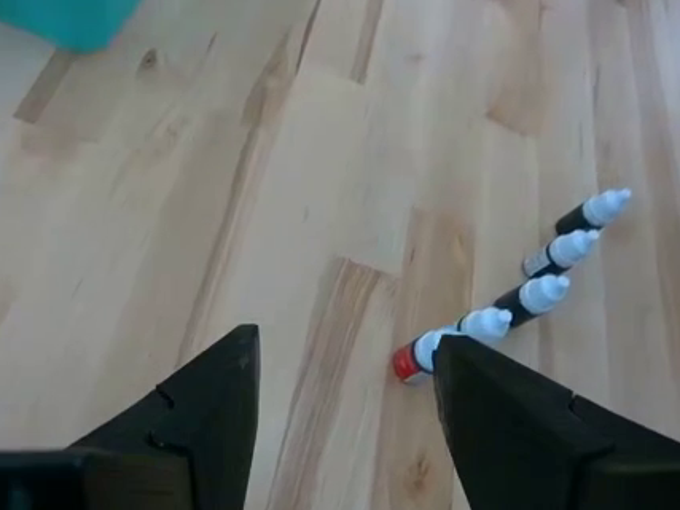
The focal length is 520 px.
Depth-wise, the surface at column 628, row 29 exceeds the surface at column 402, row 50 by 10.5 centimeters.
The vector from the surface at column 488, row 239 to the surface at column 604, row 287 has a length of 8.2 centimeters.
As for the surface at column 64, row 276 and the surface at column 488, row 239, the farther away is the surface at column 488, row 239.
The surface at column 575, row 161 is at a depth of 37.2 centimeters.
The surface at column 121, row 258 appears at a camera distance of 23.8 centimeters.
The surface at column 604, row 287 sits 32.9 centimeters from the camera.
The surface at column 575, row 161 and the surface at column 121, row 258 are 30.7 centimeters apart.
